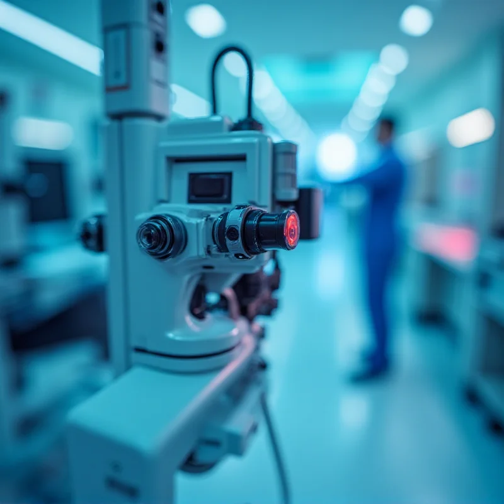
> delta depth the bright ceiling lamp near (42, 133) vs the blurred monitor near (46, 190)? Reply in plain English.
Around 0.62 meters deeper.
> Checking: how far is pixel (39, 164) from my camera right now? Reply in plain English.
Pixel (39, 164) sits about 2.43 meters away.
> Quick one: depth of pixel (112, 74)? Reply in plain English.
It's 0.99 meters away.
